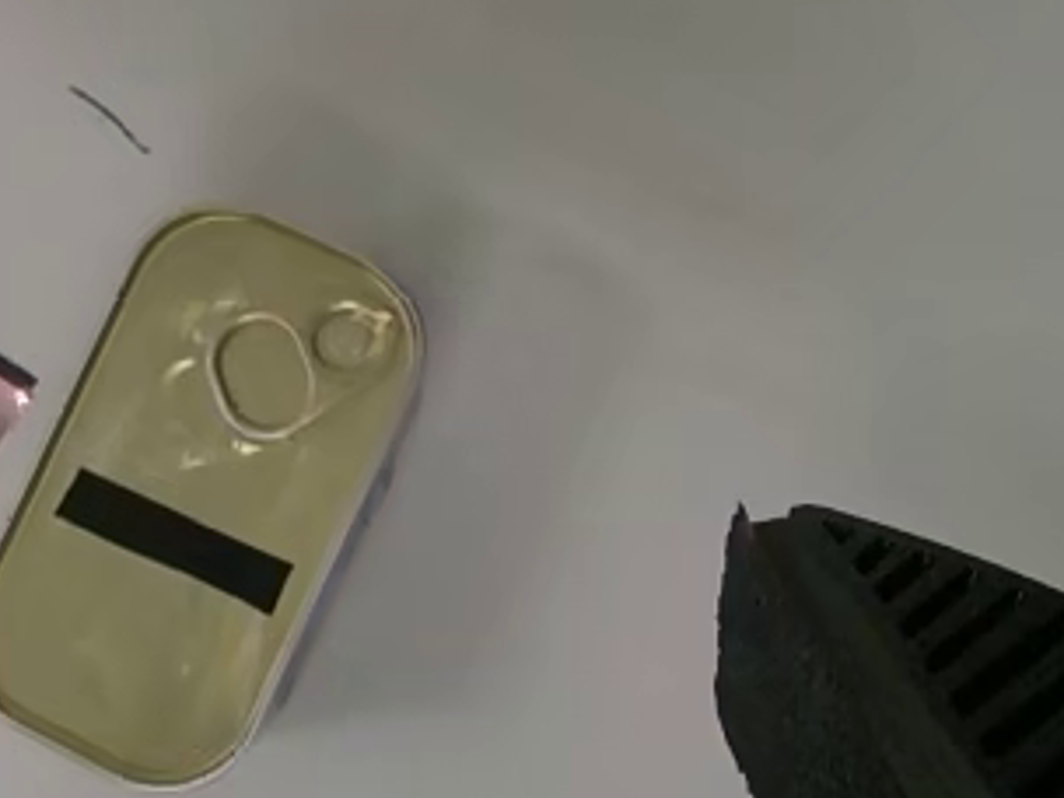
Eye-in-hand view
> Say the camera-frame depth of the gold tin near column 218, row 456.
24.7 centimeters
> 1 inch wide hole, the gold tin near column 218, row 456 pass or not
no
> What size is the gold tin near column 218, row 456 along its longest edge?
10.0 centimeters
